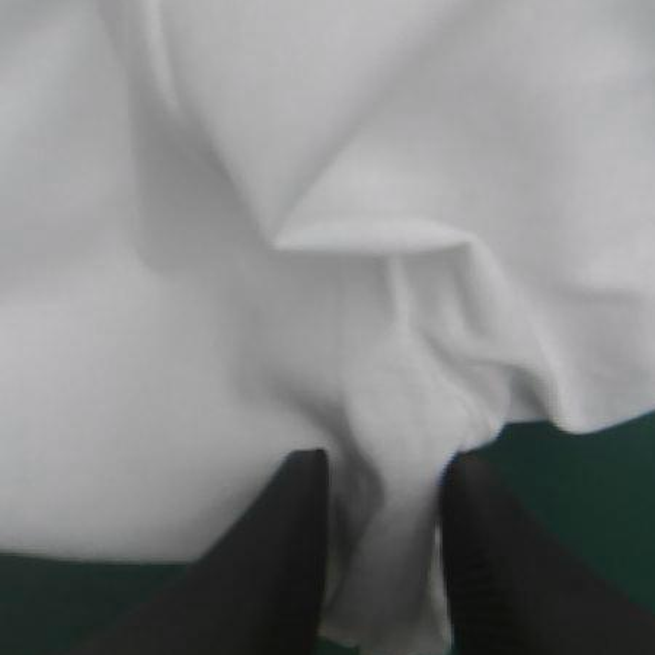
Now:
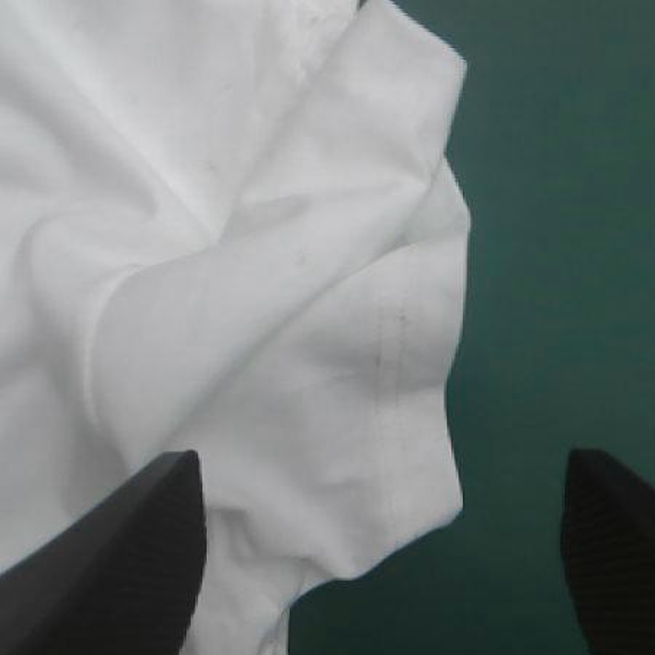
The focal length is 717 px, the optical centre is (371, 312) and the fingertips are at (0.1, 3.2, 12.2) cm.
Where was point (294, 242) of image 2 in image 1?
out of view
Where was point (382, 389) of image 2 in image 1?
out of view
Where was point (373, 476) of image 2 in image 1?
out of view
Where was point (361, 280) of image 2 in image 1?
out of view
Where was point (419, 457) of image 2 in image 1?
out of view
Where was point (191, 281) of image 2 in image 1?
out of view
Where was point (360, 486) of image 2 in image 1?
[635, 303]
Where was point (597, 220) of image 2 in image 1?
out of view
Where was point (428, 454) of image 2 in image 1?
out of view
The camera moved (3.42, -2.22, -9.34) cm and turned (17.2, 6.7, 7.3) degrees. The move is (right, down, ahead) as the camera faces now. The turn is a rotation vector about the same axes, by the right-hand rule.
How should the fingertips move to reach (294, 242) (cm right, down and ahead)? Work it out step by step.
In image 1: out of view, so can't triangulate
Estimated depth ≈ 18.8 cm
Right of the camera = (x − centre x) × depth ÷ focal length = (294 − 371) × 18.8 ÷ 717 = -2.0 cm
Down from the camera = (y − centre y) × depth ÷ focal length = (242 − 312) × 18.8 ÷ 717 = -1.8 cm
From the fingertips = (right, down, depth) − fingertips = (-2.0, -1.8, 18.8) − (0.1, 3.2, 12.2) = (-2.1, -5.0, 6.6) cm
Between the fingers? no
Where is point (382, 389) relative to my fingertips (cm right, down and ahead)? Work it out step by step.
In image 1: out of view, so can't triangulate
Estimated depth ≈ 20.4 cm
Right of the camera = (x − centre x) × depth ÷ focal length = (382 − 371) × 20.4 ÷ 717 = 0.3 cm
Down from the camera = (y − centre y) × depth ÷ focal length = (389 − 312) × 20.4 ÷ 717 = 2.2 cm
From the fingertips = (right, down, depth) − fingertips = (0.3, 2.2, 20.4) − (0.1, 3.2, 12.2) = (0.2, -1.0, 8.2) cm
Between the fingers? no
